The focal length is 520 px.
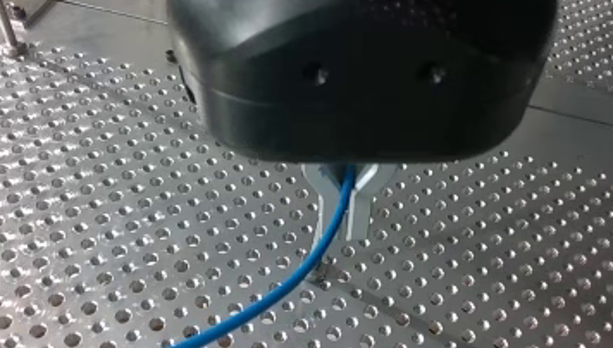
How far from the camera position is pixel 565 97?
1.611ft

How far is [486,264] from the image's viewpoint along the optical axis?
0.352 metres

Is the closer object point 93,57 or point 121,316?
point 121,316

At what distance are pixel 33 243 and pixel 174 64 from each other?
0.197 metres

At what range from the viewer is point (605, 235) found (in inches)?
15.12

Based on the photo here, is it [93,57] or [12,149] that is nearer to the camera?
[12,149]

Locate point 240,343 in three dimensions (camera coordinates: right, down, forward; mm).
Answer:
(-38, 96, 294)

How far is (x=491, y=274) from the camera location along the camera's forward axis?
34.7 centimetres

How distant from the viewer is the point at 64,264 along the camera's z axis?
1.027ft

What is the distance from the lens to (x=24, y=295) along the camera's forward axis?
0.975 feet

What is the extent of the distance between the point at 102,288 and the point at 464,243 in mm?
236

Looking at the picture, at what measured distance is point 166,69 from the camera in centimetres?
44.5

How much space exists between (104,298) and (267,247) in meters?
0.103

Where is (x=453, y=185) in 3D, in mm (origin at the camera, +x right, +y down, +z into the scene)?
(112, 9, 398)

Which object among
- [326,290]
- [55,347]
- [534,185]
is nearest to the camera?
[55,347]

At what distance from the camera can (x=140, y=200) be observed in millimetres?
352

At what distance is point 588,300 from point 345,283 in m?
0.161

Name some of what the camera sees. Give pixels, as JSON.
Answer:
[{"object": "blue cable", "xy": [217, 329]}]
